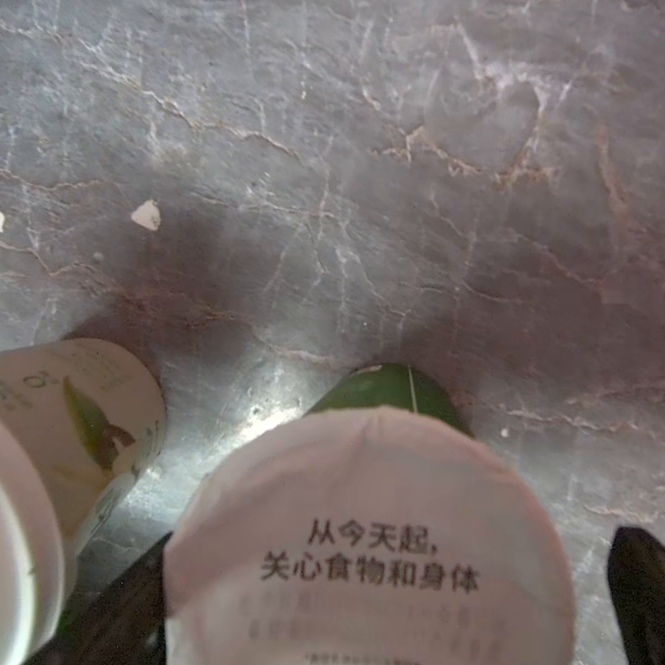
[request] I'd like the distance from the camera to the foil-topped green cup at (368, 576). Round it.
[reply] 0.08 m
